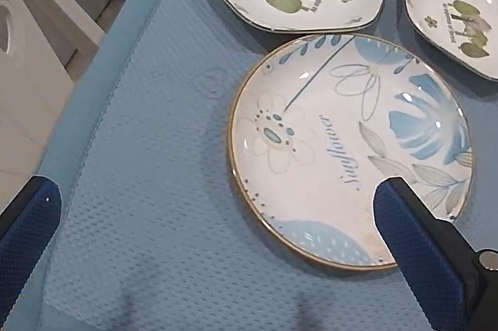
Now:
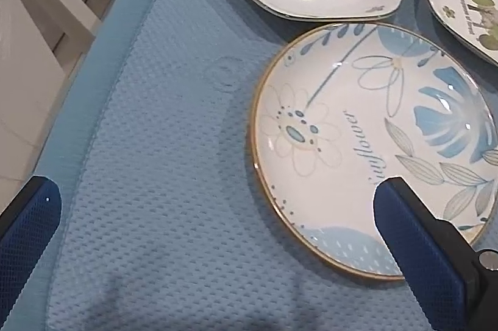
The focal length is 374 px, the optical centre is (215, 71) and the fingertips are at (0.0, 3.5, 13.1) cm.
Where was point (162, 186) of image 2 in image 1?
[150, 180]
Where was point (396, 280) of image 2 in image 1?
[361, 271]
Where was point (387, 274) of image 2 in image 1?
[351, 265]
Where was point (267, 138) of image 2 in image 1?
[243, 138]
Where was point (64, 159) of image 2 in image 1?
[65, 158]
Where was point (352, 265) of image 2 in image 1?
[317, 254]
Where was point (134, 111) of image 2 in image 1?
[129, 114]
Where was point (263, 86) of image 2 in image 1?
[241, 91]
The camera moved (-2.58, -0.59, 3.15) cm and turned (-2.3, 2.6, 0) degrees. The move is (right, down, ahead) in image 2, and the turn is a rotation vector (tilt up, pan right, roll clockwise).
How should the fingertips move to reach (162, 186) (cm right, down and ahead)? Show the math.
Match in image 1: (150, 180)
Lens distortion: small
With the camera's turn undone = (150, 180) rotated by (2.3, -2.6, 0) degrees = (133, 165)
Disparity in x = 133 - 162 = -29 px
Pixels from centre = 133 - 215 = -82 px
Depth = (focal length * move right - pixels from centre * move ahead) / disparity = (374 * (-2.58) - (-82) * 3.15) / (-29) = (-964.92 - (-258.3)) / (-29) = -706.62 / (-29) = 24.4 cm
Right of the camera: about -3.6 cm
Down from the camera: about 7.8 cm
Offset = (right, down, depth) - fingertips = (-3.6, 7.8, 24.4) - (0.0, 3.5, 13.1) = (-3.6, 4.3, 11.3) cm
Between the fingers? no
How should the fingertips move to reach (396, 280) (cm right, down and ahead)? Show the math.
Match in image 1: (361, 271)
Lens distortion: too large to triangulate
Depth by eye: about 19.1 cm
Right of the camera: about 11.6 cm
Down from the camera: about 13.3 cm
Offset = (right, down, depth) - fingertips = (11.6, 13.3, 19.1) - (0.0, 3.5, 13.1) = (11.6, 9.8, 6.0) cm
Between the fingers? no
